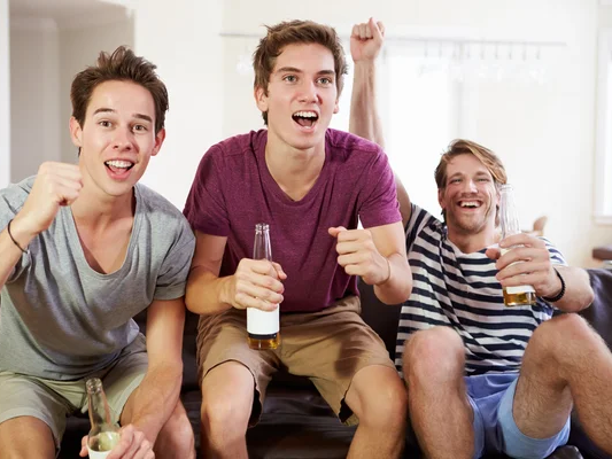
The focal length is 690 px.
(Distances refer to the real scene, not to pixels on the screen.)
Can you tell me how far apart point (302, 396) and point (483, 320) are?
2.25ft

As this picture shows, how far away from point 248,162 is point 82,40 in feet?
17.5

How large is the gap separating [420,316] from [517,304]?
0.38 m

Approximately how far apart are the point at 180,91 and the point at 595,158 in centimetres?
418

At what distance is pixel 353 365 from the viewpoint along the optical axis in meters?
2.02

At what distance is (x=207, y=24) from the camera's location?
658 cm

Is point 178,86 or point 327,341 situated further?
point 178,86

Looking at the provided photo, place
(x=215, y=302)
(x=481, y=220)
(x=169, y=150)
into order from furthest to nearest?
(x=169, y=150) > (x=481, y=220) > (x=215, y=302)

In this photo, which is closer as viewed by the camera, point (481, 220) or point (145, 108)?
point (145, 108)

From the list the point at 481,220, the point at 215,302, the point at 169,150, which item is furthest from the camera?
the point at 169,150

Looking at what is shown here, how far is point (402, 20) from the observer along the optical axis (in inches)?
267

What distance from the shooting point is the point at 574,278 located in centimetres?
203

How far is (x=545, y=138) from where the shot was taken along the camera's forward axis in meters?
6.98

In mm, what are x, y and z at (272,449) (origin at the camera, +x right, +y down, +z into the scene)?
(-98, 647, 2034)

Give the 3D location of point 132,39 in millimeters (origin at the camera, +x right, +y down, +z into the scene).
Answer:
(-1518, -1664, 6045)

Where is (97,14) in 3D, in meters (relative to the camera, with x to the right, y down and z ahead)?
(-1.92, -1.97, 6.33)

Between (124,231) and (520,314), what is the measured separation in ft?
4.10

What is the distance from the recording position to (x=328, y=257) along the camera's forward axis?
2.11 m

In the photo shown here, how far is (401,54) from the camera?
6853 millimetres

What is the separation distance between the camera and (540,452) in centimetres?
199

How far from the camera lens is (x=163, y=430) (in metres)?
1.77

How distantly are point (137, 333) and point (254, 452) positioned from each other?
0.51 meters
